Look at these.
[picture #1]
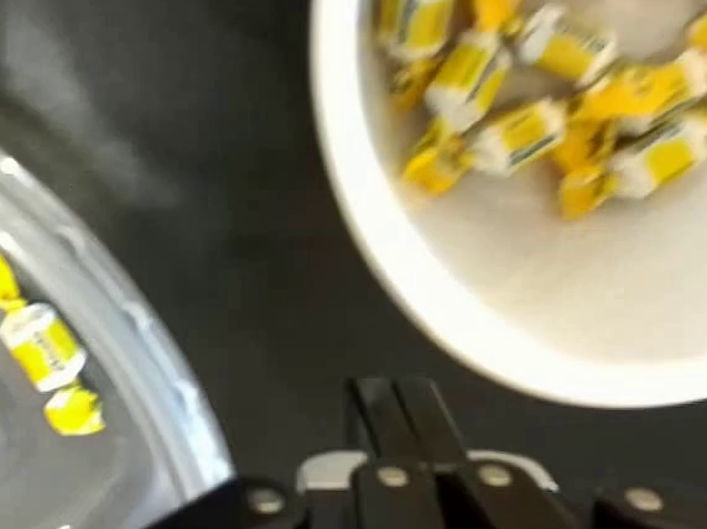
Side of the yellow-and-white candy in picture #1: right.
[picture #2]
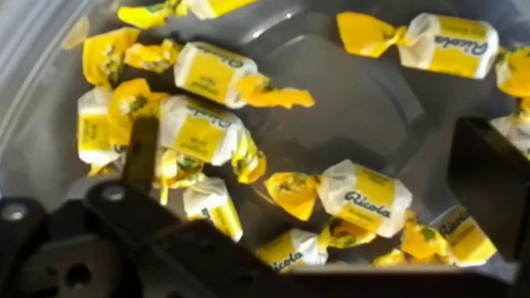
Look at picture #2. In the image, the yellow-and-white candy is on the right.
